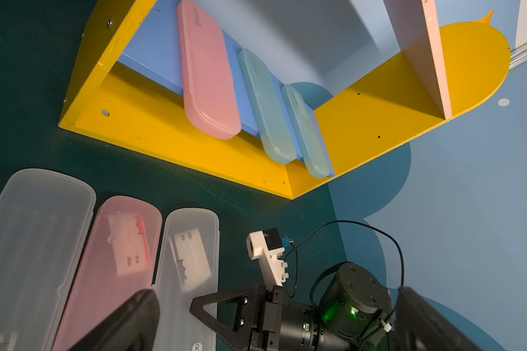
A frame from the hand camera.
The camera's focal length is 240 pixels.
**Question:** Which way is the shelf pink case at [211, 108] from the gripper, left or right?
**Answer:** Confirmed: left.

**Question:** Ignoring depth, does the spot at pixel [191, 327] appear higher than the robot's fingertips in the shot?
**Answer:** No.

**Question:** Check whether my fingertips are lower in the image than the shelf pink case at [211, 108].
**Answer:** Yes.

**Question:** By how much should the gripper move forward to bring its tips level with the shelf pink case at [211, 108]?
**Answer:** About 20.6 centimetres along the axis.

